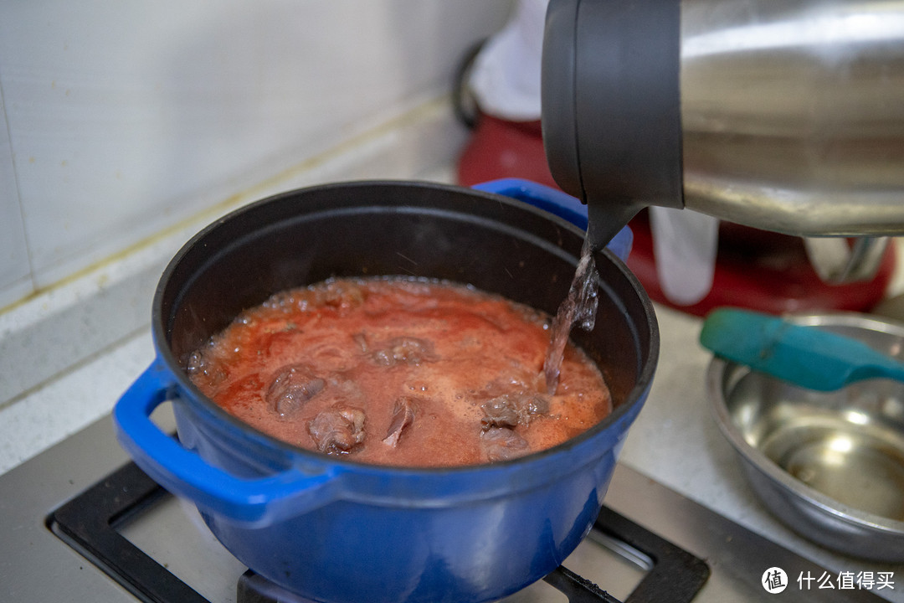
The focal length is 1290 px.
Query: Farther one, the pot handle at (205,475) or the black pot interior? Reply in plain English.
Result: Between the pot handle at (205,475) and the black pot interior, the one lying at greater depth is the black pot interior.
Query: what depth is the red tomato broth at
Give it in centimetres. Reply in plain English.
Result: By my estimate, the red tomato broth is 63.7 cm from the camera.
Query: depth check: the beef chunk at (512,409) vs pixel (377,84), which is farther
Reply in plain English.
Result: Comparing how far the beef chunk at (512,409) and pixel (377,84) are from the camera, the farther is pixel (377,84).
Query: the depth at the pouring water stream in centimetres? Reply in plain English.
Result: Along the camera's viewing axis, the pouring water stream is 63.7 cm out.
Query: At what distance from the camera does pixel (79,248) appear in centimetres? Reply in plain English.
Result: Pixel (79,248) has a depth from the camera of 70.1 cm.
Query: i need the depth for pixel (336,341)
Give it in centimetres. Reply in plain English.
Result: In this image, the depth of pixel (336,341) is roughly 66.5 cm.
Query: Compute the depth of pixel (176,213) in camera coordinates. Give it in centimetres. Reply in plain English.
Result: From where the picture was taken, pixel (176,213) is about 74.6 cm away.
